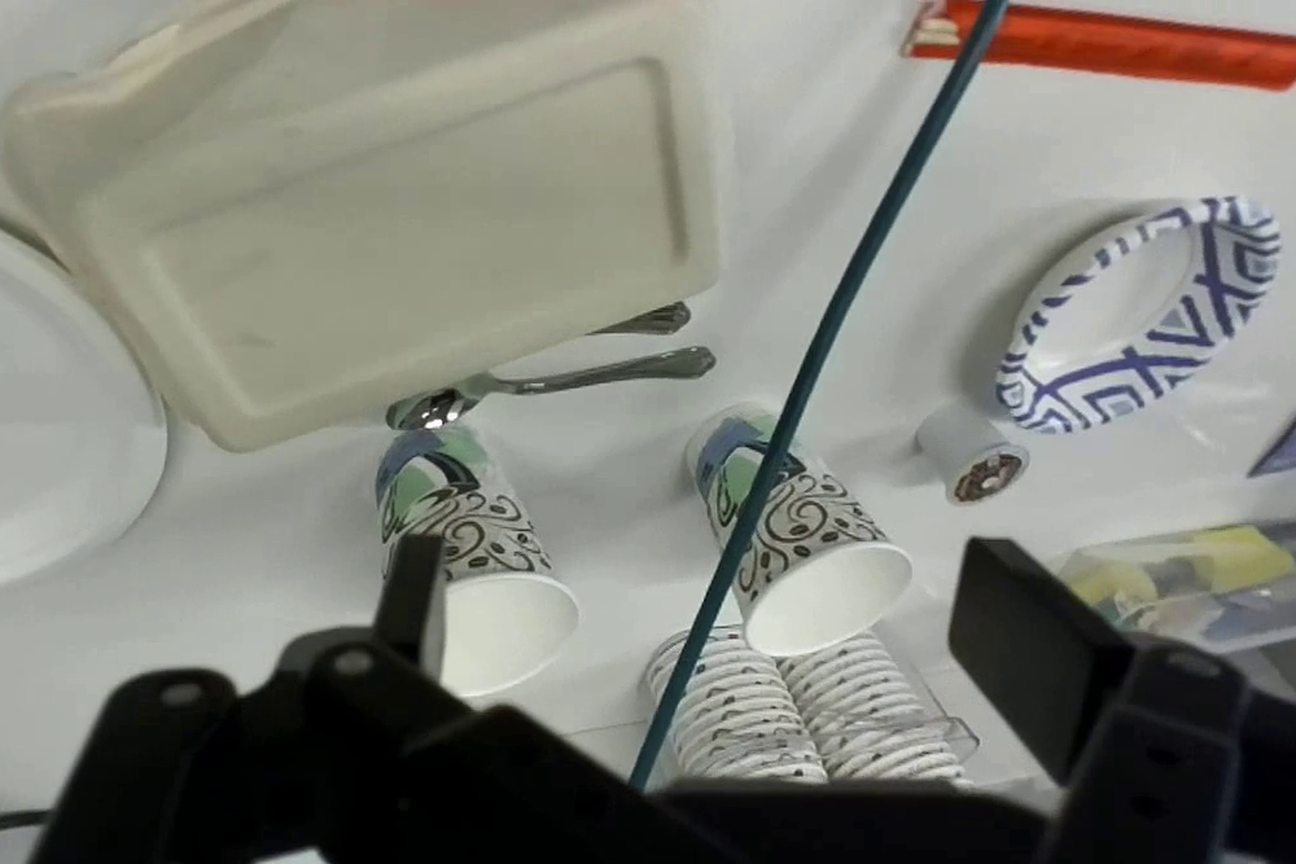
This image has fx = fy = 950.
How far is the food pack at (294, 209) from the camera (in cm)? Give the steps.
Real span ≈ 20.1 cm
Edge pixels: (69, 271), (706, 97)
Span in the image = √((706 − 69)² + (271 − 97)²) = 660 px
Distance = focal length × real span / span in the image = 950 × 20.1 / 660 = 28.9 cm
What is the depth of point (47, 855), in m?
0.084
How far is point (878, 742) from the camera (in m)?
0.644
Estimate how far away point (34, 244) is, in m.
0.343
